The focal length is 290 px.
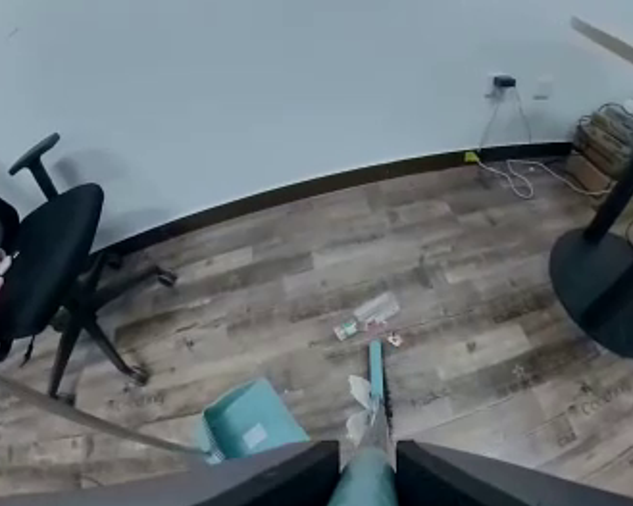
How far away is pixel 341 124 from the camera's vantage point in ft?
3.487

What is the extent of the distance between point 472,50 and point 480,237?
69.9cm

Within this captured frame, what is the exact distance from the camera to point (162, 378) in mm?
874

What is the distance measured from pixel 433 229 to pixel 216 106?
878 mm

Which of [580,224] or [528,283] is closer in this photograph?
[528,283]

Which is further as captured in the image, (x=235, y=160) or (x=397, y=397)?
(x=235, y=160)

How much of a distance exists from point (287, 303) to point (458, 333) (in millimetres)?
555

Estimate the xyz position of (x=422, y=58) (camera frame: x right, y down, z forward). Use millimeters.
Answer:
(338, -694, 897)

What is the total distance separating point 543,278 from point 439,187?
579mm

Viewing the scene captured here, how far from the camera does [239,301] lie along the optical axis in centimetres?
100.1

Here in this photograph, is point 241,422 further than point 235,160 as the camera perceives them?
No

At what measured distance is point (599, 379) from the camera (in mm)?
547

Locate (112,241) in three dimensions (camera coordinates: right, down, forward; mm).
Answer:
(-942, -77, 1256)

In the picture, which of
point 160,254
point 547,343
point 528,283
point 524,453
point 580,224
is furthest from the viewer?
point 160,254

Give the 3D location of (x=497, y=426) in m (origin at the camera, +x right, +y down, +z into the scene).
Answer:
(0.458, 0.442, 0.566)

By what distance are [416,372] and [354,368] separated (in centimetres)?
17.5

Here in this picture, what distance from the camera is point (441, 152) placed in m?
1.190

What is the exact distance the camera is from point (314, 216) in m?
1.195

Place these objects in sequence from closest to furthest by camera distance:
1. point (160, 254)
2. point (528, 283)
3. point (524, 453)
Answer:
point (524, 453) < point (528, 283) < point (160, 254)

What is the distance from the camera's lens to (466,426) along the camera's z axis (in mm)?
589

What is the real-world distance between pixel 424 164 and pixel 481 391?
973mm

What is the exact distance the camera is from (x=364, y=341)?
0.810 metres

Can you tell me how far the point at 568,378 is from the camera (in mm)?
583
